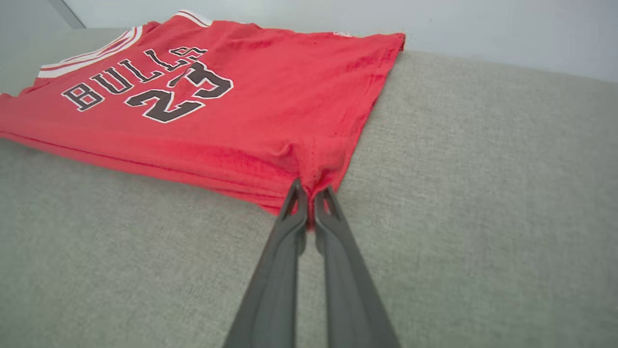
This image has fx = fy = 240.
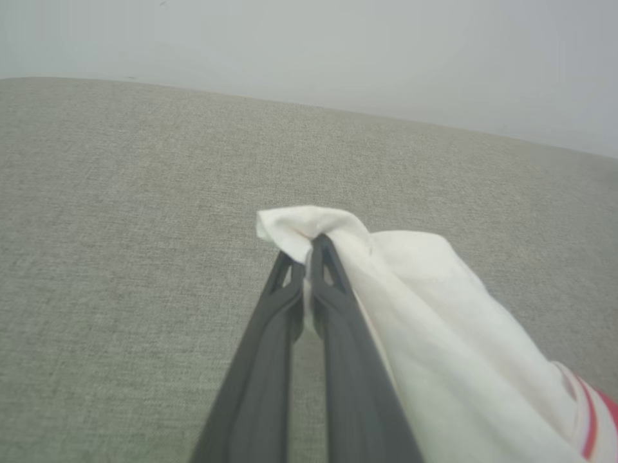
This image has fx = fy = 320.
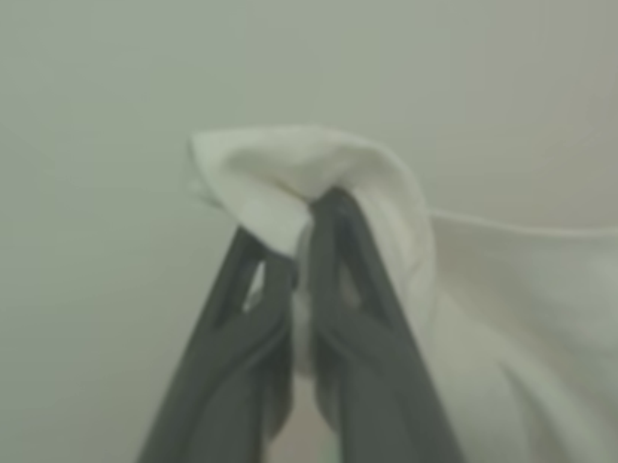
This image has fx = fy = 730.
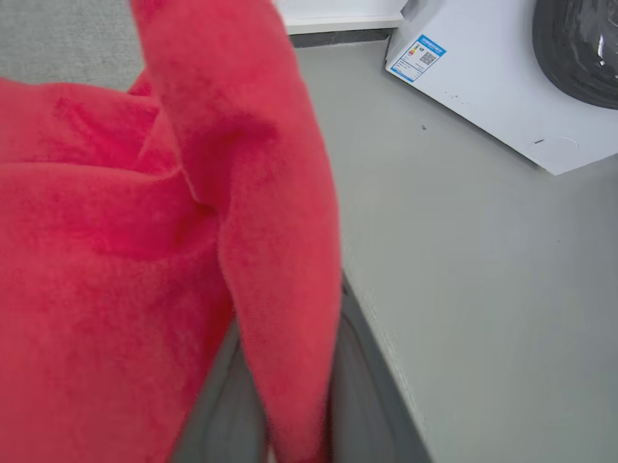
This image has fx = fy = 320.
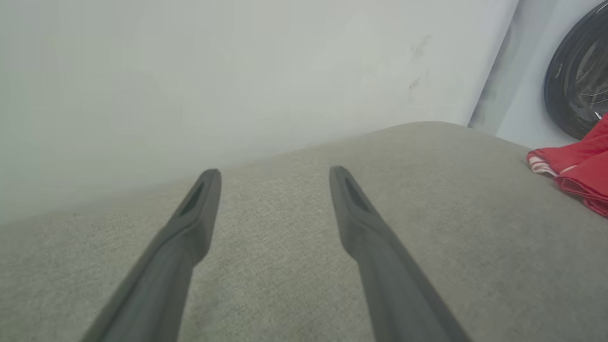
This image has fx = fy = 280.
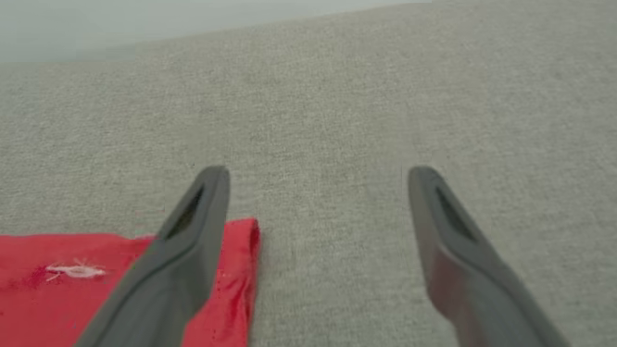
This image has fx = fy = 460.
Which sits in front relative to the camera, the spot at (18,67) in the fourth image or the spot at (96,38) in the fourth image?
the spot at (18,67) in the fourth image
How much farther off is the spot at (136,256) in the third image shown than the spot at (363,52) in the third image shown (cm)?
3 cm
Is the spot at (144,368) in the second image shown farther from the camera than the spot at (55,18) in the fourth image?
no
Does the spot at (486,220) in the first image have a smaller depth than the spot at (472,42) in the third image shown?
yes
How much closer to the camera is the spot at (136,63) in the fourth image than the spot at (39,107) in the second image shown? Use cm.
10 cm
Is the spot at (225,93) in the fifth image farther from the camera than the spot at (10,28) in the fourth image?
yes
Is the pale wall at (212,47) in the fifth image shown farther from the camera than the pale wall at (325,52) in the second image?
no
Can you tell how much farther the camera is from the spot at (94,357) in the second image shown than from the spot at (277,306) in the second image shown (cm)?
7 cm
